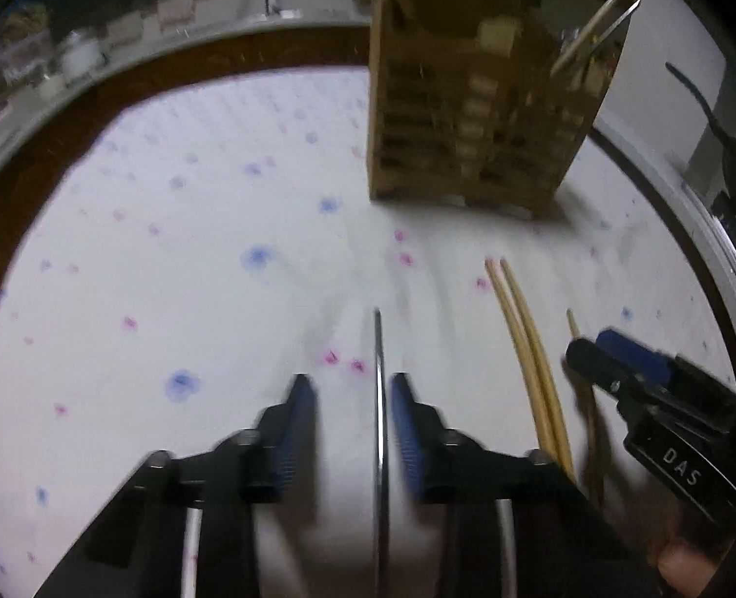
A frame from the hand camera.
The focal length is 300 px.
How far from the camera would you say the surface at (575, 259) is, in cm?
Around 19.1 centimeters.

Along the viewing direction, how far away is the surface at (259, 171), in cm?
Roughly 20.6 centimeters from the viewpoint.

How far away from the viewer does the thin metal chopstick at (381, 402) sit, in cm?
It's 12.5 centimeters away.

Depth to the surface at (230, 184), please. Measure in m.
Looks like 0.196 meters.

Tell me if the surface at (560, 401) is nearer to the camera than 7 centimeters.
nope

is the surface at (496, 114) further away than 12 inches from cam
nope

